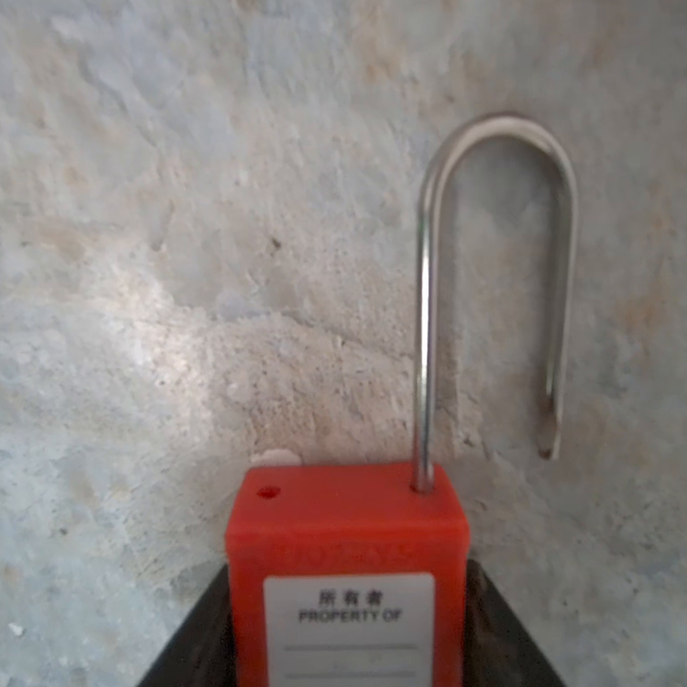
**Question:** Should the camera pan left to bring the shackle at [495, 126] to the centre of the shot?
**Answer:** no

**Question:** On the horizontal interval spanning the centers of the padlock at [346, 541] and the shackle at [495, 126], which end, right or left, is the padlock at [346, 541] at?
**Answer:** left

